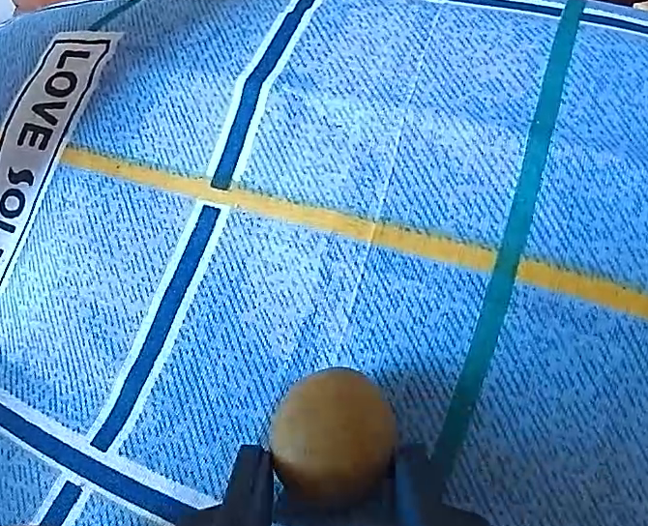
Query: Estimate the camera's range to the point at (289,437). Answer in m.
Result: 0.114 metres
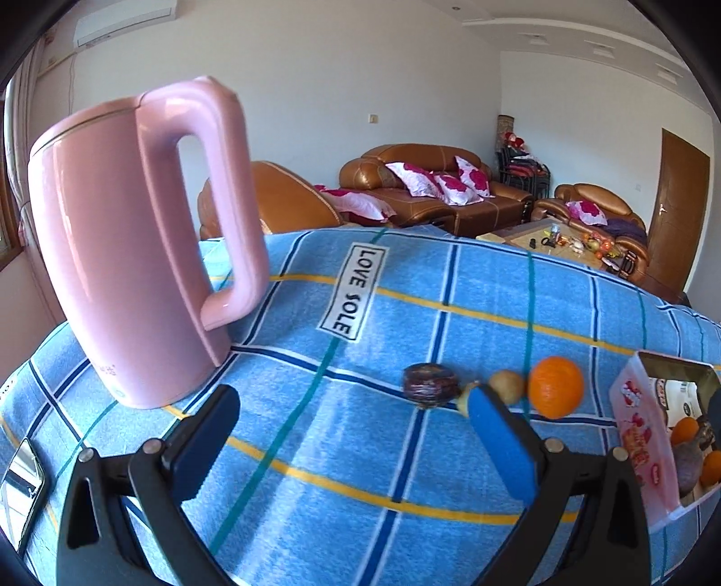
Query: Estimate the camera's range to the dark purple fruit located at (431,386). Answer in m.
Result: 0.158 metres
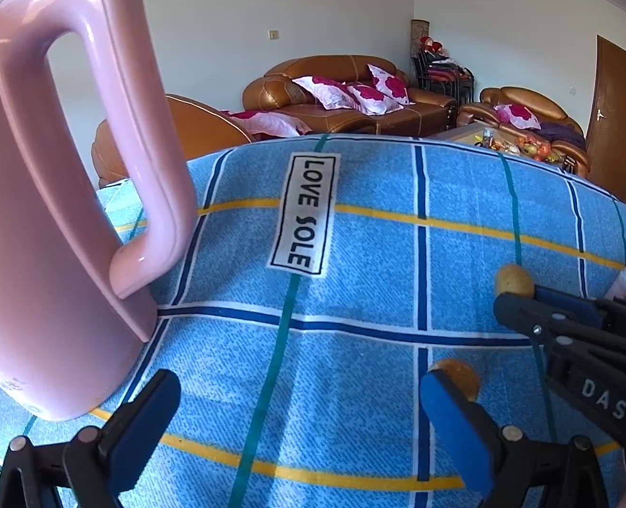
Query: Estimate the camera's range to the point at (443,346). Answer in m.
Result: 0.145 metres
